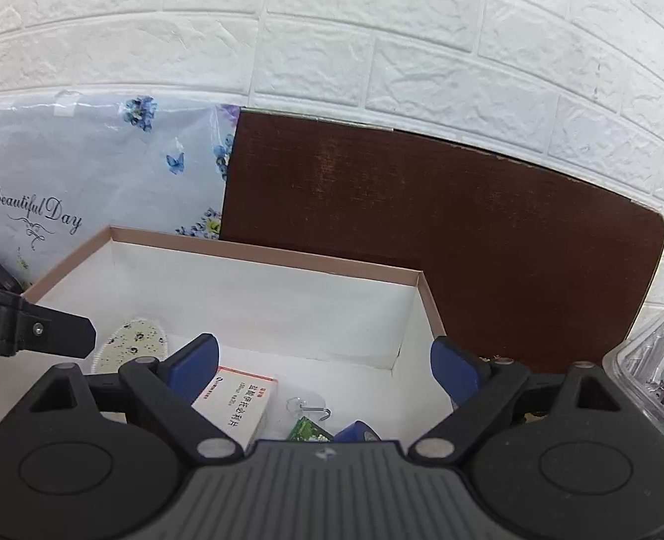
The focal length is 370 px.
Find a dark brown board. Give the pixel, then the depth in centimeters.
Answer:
[451, 246], 31.4 centimeters

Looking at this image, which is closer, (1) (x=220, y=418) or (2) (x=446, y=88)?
(1) (x=220, y=418)

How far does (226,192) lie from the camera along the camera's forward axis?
0.982 ft

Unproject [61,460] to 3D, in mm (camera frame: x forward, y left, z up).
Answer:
(45, 46, -33)

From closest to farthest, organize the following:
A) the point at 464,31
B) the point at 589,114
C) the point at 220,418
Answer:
the point at 220,418
the point at 464,31
the point at 589,114

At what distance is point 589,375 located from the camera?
7.7 cm

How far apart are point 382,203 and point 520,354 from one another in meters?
0.230

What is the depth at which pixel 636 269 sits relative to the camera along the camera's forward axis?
0.316 meters

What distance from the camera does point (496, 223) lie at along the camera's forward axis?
0.304 metres

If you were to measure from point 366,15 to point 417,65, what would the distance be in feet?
0.208

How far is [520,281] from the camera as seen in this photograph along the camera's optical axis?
0.326 m

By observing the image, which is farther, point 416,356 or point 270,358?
point 270,358

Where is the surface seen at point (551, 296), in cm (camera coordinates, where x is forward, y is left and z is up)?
(33.1, -22.4, -2.9)

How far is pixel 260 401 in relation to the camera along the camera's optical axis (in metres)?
0.274

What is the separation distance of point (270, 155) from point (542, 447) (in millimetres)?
279

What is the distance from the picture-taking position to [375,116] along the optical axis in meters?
0.305

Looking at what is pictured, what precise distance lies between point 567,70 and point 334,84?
9.44 inches

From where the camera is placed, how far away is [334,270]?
317mm
